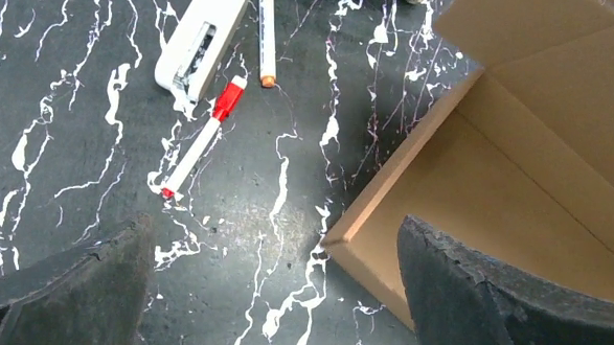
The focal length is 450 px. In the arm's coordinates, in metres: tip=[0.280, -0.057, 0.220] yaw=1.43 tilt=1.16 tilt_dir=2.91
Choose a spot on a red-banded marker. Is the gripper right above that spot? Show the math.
Red-banded marker: at (230, 95)
Going straight down, the gripper lands at: (224, 261)
Offset right in the picture ≈ -0.001 m
Offset up in the picture ≈ 0.129 m
Picture right, in the arm's axes = (cos(yaw), sin(yaw)) = (cos(1.43), sin(1.43)) = (0.140, 0.990)
Picture up, in the arm's axes = (-sin(yaw), cos(yaw)) = (-0.990, 0.140)
Move = offset right × picture right + offset up × picture up = -0.001 × (0.140, 0.990) + 0.129 × (-0.990, 0.140) = (-0.128, 0.017) m
Goal = tip + move = (0.280, -0.057) + (-0.128, 0.017) = (0.152, -0.040) m
Distance to move = √((-0.128)² + 0.017²) = 0.129 m
Lined up (within 0.02 m)? 0.129 ≥ 0.02, so no
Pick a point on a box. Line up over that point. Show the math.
Box: at (563, 163)
Going straight down, the gripper lands at: (224, 261)
Offset right in the picture ≈ 0.261 m
Offset up in the picture ≈ 0.076 m
Picture right, in the arm's axes = (cos(yaw), sin(yaw)) = (cos(1.43), sin(1.43)) = (0.140, 0.990)
Picture up, in the arm's axes = (-sin(yaw), cos(yaw)) = (-0.990, 0.140)
Move = offset right × picture right + offset up × picture up = 0.261 × (0.140, 0.990) + 0.076 × (-0.990, 0.140) = (-0.039, 0.269) m
Goal = tip + move = (0.280, -0.057) + (-0.039, 0.269) = (0.241, 0.212) m
Distance to move = √((-0.039)² + 0.269²) = 0.272 m
Lined up to begin with (within 0.02 m)? 0.272 ≥ 0.02, so no
